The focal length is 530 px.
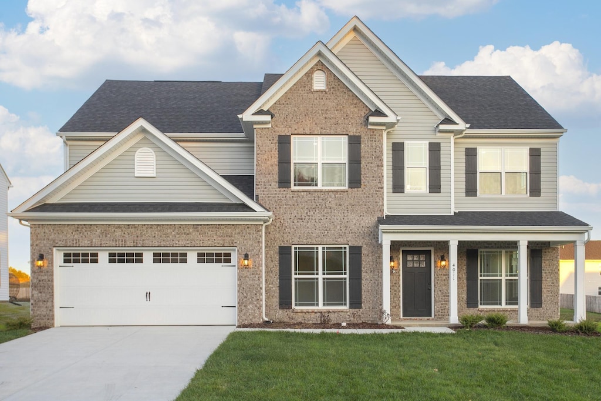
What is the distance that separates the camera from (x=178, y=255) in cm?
1513

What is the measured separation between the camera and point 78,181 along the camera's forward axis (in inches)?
602

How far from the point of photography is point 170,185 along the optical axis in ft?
50.6

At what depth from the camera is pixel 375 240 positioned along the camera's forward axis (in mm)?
15727

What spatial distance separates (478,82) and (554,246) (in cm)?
689

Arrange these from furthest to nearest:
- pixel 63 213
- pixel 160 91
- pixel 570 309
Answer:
pixel 570 309 → pixel 160 91 → pixel 63 213

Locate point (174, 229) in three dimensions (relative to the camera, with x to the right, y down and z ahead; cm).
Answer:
(-353, 81, 1490)

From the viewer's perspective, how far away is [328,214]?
15.8 m

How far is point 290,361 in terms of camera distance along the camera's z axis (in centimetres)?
1011

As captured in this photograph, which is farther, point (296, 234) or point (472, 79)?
point (472, 79)

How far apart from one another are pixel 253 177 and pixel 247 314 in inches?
183

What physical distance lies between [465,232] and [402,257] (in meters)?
2.29

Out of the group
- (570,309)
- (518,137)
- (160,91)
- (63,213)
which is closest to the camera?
(63,213)

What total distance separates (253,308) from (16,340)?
592cm

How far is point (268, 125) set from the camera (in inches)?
619

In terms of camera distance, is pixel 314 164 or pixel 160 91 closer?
pixel 314 164

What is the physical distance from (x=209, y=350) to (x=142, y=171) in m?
6.24

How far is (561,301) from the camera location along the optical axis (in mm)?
29250

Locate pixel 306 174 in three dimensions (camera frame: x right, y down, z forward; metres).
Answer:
(0.17, -0.78, 15.88)

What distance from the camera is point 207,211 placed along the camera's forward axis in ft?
48.2

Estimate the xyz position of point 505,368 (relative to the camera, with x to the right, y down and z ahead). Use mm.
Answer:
(3815, 3136, 9961)

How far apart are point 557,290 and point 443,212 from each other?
14.8 feet

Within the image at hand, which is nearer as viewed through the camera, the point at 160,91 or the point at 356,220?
the point at 356,220
